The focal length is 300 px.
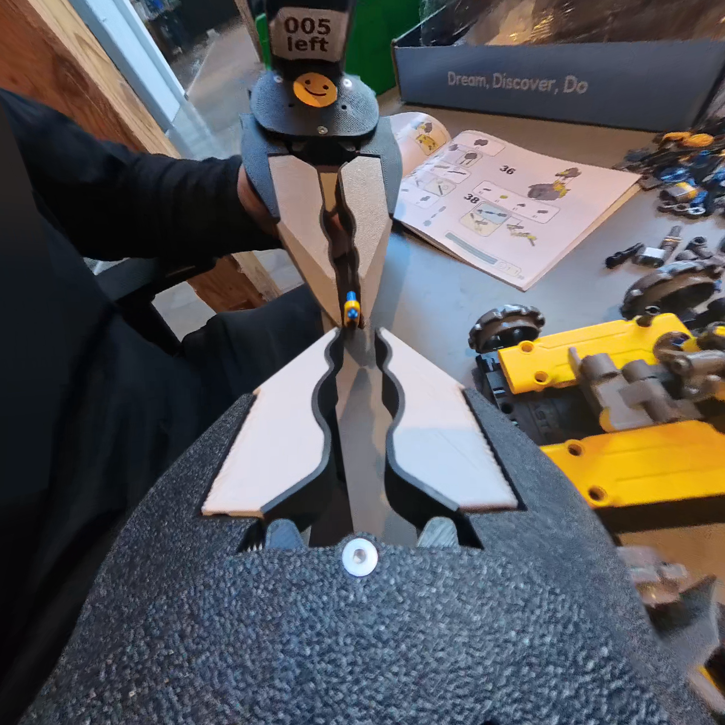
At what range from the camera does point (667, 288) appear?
14.5 cm

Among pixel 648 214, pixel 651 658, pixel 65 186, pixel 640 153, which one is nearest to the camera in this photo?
pixel 651 658

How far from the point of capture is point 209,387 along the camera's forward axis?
0.337 m

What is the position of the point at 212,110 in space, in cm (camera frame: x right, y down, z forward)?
(-158.3, -266.9, 321.6)

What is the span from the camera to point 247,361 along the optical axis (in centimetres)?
38.2

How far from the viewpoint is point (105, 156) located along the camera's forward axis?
0.281 m

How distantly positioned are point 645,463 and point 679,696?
0.089m

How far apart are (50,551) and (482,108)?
51.6 centimetres

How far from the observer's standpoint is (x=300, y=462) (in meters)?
0.072

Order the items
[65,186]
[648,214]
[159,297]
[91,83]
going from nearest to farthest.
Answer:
[648,214], [65,186], [91,83], [159,297]

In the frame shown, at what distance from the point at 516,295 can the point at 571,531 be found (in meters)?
0.178

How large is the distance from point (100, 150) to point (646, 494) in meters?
0.451

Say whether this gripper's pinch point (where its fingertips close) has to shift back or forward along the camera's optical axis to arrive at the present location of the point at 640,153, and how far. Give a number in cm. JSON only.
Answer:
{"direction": "forward", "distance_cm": 8.1}

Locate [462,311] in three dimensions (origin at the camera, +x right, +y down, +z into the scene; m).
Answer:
(0.070, -0.035, 0.212)

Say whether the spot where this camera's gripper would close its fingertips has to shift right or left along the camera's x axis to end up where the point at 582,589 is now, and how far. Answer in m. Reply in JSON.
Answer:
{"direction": "right", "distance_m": 0.038}

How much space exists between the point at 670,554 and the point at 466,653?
141 millimetres

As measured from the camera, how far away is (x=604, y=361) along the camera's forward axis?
0.094m

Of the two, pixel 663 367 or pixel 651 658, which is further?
pixel 663 367

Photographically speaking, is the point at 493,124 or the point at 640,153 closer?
the point at 640,153

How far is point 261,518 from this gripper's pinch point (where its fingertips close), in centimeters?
10.4

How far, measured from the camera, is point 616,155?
24.7 centimetres

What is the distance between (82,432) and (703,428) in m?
0.320

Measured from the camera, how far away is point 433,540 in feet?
0.188

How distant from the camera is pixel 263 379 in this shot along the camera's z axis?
0.366 m

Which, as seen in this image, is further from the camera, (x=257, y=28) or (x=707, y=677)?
(x=257, y=28)

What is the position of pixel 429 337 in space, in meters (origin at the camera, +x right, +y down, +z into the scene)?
(0.046, -0.017, 0.209)

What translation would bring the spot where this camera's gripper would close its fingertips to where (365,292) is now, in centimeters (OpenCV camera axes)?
(0.2, -2.2, 0.5)
